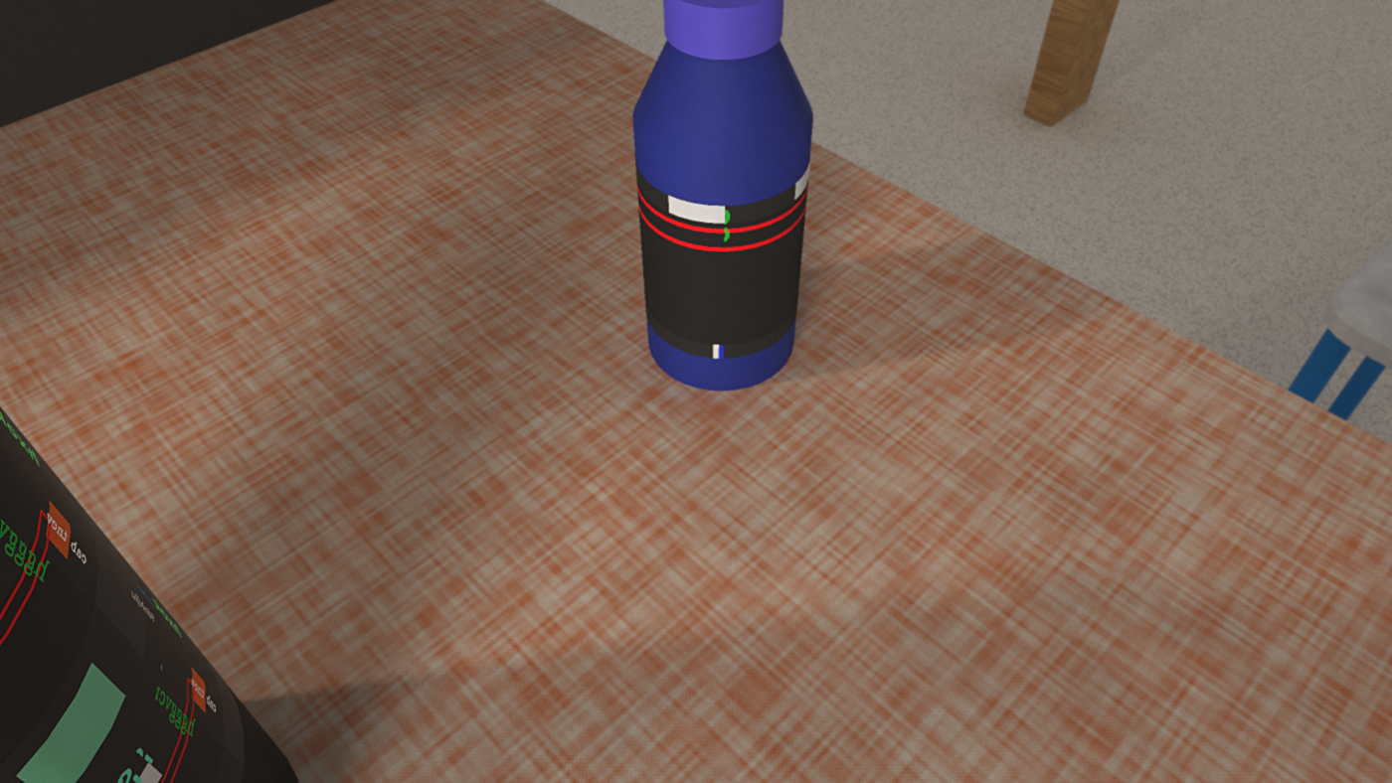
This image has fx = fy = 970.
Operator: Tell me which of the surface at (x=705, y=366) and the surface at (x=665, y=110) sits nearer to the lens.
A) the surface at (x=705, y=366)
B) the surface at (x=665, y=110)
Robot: B
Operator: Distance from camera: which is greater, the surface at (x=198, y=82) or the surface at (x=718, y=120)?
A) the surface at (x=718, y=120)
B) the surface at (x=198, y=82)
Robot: B
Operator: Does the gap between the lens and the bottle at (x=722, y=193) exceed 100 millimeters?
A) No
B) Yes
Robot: B
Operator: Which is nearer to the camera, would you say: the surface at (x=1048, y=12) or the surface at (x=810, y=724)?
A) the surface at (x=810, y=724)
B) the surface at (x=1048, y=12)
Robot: A
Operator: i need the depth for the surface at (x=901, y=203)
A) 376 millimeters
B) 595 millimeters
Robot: A
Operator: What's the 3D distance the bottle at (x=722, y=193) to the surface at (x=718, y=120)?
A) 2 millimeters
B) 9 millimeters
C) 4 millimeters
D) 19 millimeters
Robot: D
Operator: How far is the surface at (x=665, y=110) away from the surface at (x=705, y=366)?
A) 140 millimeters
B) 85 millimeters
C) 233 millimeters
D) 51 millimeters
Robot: B
